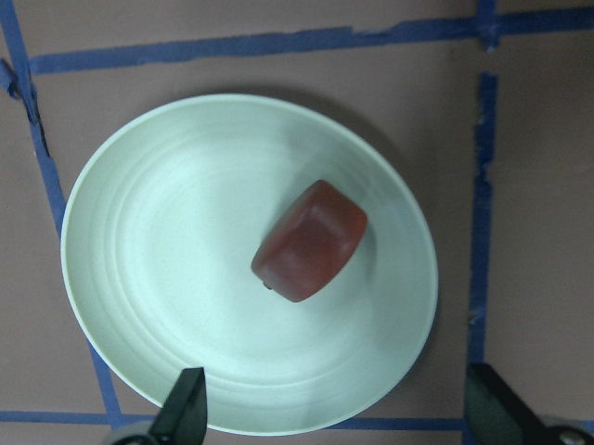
depth check: the spot @ (310,241) vs the surface at (118,99), which is farther Answer: The surface at (118,99) is the more distant one.
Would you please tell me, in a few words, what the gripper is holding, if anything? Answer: Nothing; its fingers are apart.
How far is the surface at (284,310) from me, looking through this camera? Answer: About 0.245 m.
Would you say the surface at (19,142) sits under 0.1 m away from the camera? Answer: No
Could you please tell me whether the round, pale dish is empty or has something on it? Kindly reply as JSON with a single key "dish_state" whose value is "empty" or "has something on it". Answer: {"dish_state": "has something on it"}
How far from the spot @ (310,241) is the surface at (405,425)? Answer: Around 0.156 m.
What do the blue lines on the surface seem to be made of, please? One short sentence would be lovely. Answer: The blue lines seem to be made of adhesive tape.
